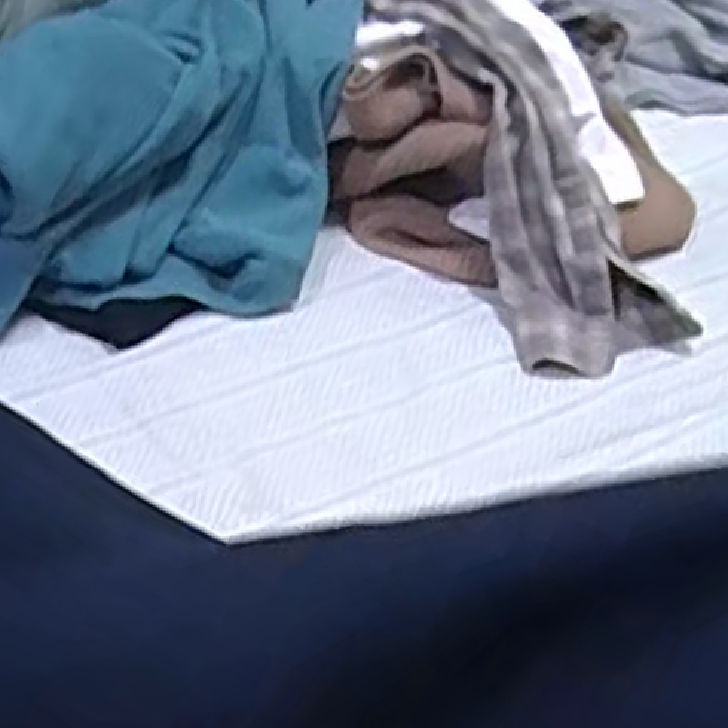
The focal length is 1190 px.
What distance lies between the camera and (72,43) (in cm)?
75.2

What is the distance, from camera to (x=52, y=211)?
0.759 metres

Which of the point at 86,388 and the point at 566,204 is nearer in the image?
the point at 86,388

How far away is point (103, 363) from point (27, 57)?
0.204 meters

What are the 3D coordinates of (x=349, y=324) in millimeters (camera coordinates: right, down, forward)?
(-12, -27, 852)

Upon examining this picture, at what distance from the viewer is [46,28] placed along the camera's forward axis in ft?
2.511

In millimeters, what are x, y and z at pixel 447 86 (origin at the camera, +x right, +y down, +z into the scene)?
(54, -190, 859)

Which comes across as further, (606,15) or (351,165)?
(606,15)

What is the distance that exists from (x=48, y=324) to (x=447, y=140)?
0.309m

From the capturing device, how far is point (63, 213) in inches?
30.17

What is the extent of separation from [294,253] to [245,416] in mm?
131

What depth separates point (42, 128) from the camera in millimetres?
722

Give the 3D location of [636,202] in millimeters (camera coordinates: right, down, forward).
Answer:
(193, -115, 919)

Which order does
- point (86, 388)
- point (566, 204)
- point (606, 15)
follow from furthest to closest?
point (606, 15)
point (566, 204)
point (86, 388)

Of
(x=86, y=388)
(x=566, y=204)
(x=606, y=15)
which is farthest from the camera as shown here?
(x=606, y=15)

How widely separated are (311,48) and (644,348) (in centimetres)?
31.4

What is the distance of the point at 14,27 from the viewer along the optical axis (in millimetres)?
772

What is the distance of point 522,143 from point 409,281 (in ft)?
0.404

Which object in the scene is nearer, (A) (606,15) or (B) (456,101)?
(B) (456,101)

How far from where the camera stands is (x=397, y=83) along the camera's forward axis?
860 mm

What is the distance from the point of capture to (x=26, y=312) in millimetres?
812

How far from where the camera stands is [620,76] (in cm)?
107.3

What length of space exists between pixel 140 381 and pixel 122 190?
0.128 meters
